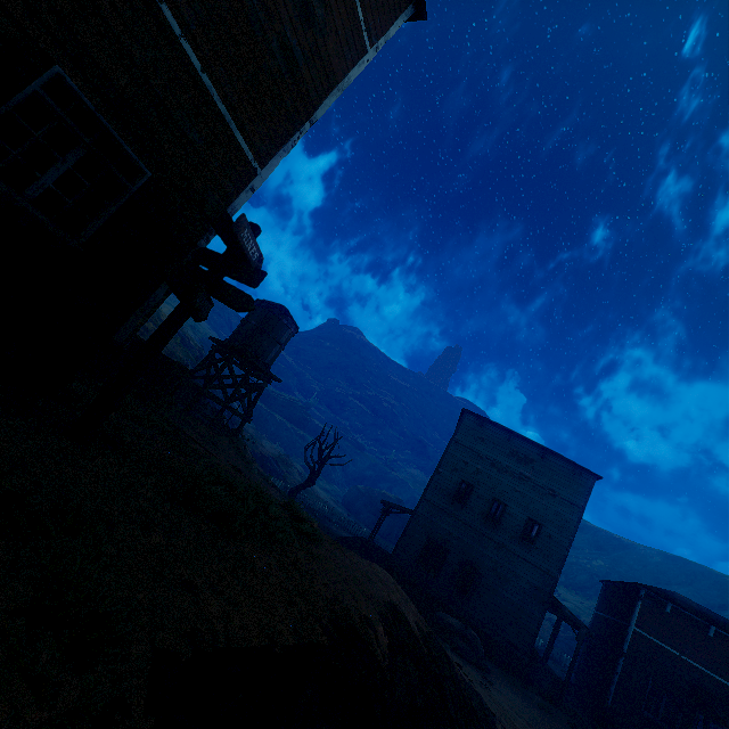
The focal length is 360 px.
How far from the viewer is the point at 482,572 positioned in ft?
65.1

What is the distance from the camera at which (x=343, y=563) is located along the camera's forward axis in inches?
244

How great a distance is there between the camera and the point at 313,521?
7793 millimetres

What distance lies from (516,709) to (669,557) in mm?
69556

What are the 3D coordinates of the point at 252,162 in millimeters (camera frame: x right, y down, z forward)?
(-2043, -3681, 6637)

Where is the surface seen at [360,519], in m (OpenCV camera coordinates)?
(-0.52, 20.41, 47.84)

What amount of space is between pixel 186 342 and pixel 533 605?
35823mm

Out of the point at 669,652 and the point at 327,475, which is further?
the point at 327,475

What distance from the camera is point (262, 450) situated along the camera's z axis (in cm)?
3628

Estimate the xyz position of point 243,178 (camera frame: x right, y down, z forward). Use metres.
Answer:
(-2.20, -3.37, 6.61)

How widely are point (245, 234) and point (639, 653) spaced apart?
1044 inches

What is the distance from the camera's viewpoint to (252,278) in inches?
185

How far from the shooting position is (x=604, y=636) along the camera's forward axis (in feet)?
72.1

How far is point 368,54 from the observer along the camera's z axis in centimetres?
795

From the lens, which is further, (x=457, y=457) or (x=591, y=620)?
(x=591, y=620)

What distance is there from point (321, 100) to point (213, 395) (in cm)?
1213

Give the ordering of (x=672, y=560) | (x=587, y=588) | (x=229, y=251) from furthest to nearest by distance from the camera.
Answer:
(x=672, y=560), (x=587, y=588), (x=229, y=251)

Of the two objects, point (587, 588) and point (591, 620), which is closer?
point (591, 620)

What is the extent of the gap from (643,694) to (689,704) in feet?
6.10

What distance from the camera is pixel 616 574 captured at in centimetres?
5662

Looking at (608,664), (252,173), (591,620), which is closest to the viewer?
(252,173)

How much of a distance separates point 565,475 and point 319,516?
18656mm

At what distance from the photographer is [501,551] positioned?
20094 millimetres
